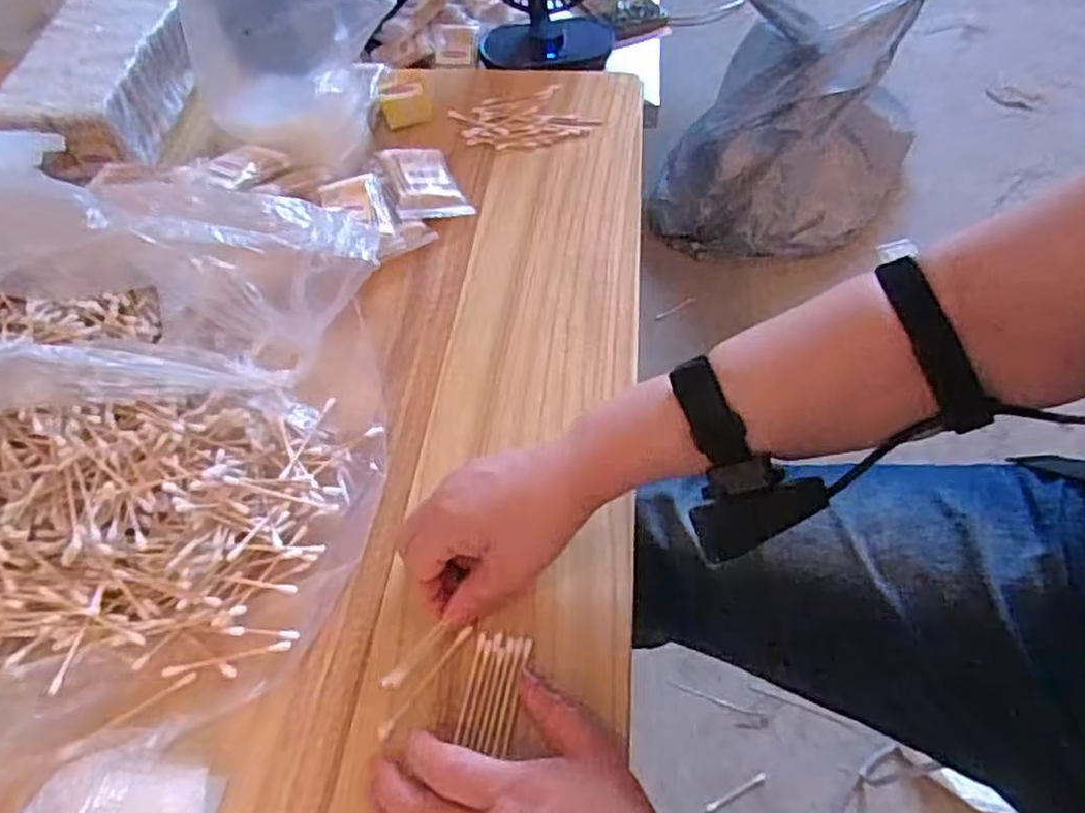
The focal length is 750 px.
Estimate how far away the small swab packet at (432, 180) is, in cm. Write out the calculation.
Edges: (379, 153), (474, 213)
True span ~ 9.9 cm
Apparent span = sqrt((474 - 379)**2 + (213 - 153)**2) = 112 px
Distance from the camera = focal length * true span / apparent span = 750 * 9.9 / 112 = 66.3 cm
